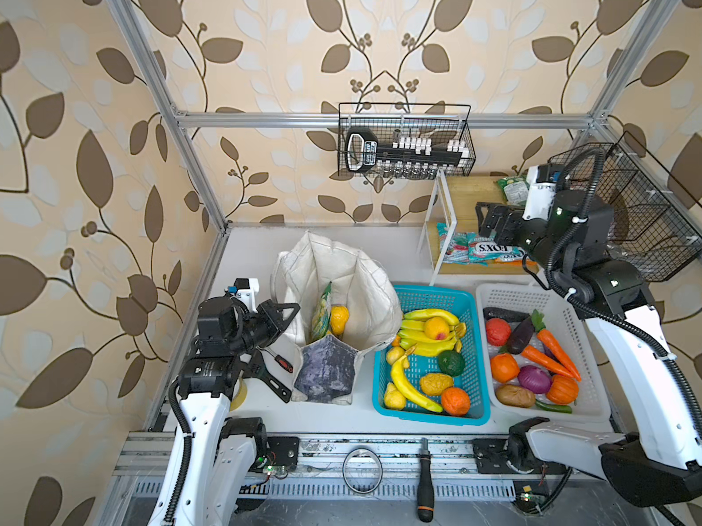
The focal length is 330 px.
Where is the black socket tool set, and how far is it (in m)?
(407, 158), 0.848 m
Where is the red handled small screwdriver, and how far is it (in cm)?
(279, 360), 89.2 cm
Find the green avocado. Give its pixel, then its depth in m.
(451, 362), 0.831 m
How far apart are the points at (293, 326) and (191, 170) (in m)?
0.681
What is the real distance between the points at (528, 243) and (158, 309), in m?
0.907
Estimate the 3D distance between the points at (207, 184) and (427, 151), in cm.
75.0
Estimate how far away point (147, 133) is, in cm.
85.3
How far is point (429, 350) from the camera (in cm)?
88.2
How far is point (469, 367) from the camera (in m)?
0.834
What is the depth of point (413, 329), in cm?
90.4
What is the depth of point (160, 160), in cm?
91.9
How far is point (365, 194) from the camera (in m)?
1.155
